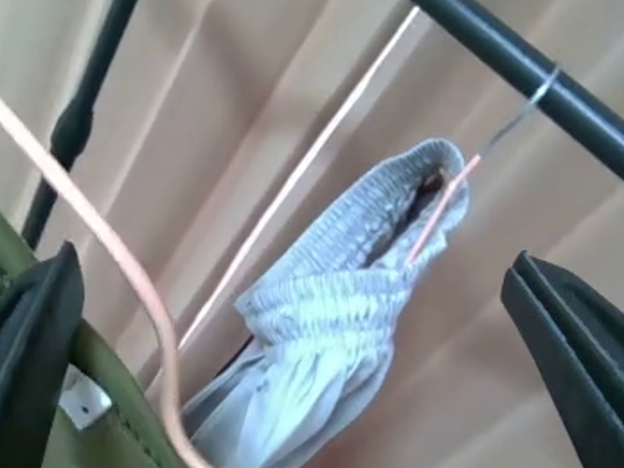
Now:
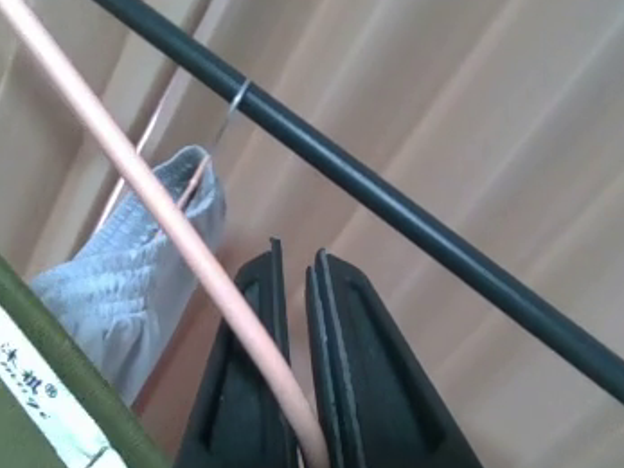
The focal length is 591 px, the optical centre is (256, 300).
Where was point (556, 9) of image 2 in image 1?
out of view
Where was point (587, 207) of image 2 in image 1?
out of view
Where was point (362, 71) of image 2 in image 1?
out of view
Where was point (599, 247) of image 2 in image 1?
out of view
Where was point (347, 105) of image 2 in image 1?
out of view
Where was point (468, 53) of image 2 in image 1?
out of view
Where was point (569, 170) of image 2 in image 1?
out of view
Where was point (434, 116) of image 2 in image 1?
out of view
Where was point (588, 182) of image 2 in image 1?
out of view
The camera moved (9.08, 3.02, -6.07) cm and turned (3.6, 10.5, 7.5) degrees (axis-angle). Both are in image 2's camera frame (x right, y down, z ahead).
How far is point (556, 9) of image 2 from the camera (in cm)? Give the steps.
Same point in image 1: out of view, so can't triangulate
Depth ≈ 47.7 cm
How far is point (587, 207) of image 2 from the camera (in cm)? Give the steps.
Same point in image 1: out of view, so can't triangulate
Depth ≈ 52.8 cm
